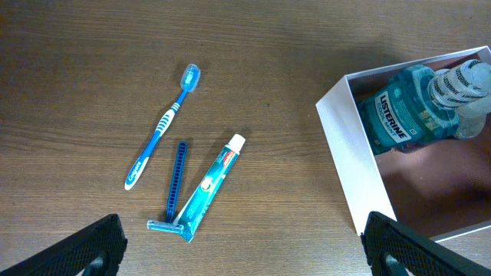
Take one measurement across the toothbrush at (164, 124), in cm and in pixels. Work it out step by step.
Actual size ≈ 18.5 cm
Edges: (129, 189), (197, 66)
Size in pixels = sqrt((197 - 129)^2 + (189 - 66)^2) = 141 px
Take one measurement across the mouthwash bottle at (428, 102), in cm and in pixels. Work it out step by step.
Actual size ≈ 7.3 cm
Edges: (417, 65), (440, 138)
Size in pixels = sqrt((440 - 417)^2 + (138 - 65)^2) = 77 px
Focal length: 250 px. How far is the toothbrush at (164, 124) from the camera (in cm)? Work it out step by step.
Distance from the camera = focal length * actual size / size in pixels = 250 * 18.5 / 141 = 32.8 cm
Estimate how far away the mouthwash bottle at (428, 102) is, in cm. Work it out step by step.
Distance from the camera = focal length * actual size / size in pixels = 250 * 7.3 / 77 = 23.7 cm
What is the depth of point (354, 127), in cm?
27.5
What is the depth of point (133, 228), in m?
0.31
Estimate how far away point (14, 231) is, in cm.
29.8
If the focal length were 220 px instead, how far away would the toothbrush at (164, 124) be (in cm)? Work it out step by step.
Distance from the camera = focal length * actual size / size in pixels = 220 * 18.5 / 141 = 28.9 cm
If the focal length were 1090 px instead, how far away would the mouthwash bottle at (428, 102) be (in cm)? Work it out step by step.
Distance from the camera = focal length * actual size / size in pixels = 1090 * 7.3 / 77 = 103.3 cm
